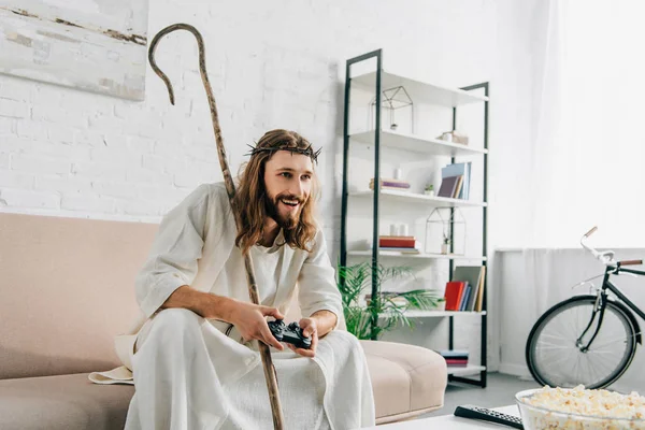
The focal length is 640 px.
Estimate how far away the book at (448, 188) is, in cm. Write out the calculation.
Edge pixels: (451, 176), (445, 197)
Actual size: about 14.0 cm
Size in pixels = sqrt((451 - 445)^2 + (197 - 176)^2) = 22 px
Depth = focal length * actual size / size in pixels = 640 * 14.0 / 22 = 407.3 cm
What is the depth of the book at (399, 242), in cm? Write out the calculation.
Edge pixels: (378, 241), (416, 242)
Actual size: about 21.7 cm
Size in pixels = sqrt((416 - 378)^2 + (242 - 241)^2) = 38 px
Depth = focal length * actual size / size in pixels = 640 * 21.7 / 38 = 365.5 cm
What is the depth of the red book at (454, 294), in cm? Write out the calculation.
Edge pixels: (456, 281), (452, 311)
Actual size: about 18.9 cm
Size in pixels = sqrt((456 - 452)^2 + (311 - 281)^2) = 30 px
Depth = focal length * actual size / size in pixels = 640 * 18.9 / 30 = 403.2 cm
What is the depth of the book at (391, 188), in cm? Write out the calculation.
Edge pixels: (369, 187), (409, 188)
Actual size: about 23.1 cm
Size in pixels = sqrt((409 - 369)^2 + (188 - 187)^2) = 40 px
Depth = focal length * actual size / size in pixels = 640 * 23.1 / 40 = 369.6 cm
